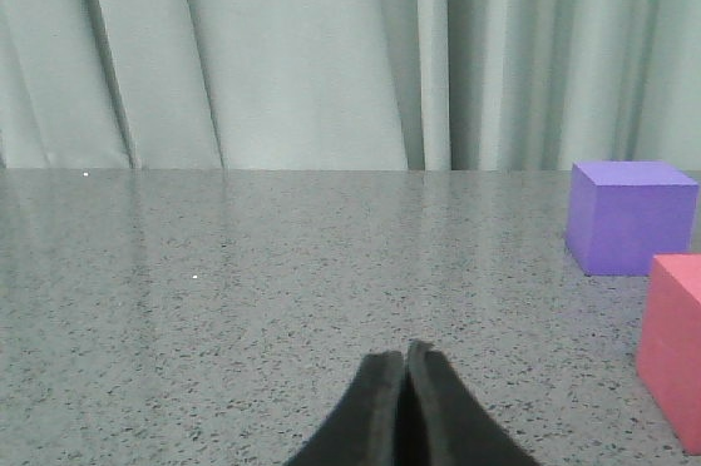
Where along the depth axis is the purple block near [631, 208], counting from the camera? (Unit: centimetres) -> 37.5 centimeters
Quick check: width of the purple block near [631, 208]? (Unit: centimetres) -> 7.9 centimeters
